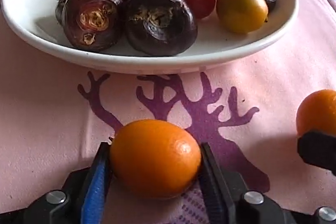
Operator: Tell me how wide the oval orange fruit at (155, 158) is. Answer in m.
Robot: 0.040 metres
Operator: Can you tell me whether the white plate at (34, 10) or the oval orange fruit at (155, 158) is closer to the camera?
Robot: the oval orange fruit
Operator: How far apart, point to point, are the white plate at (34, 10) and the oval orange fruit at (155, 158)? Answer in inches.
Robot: 6.4 inches
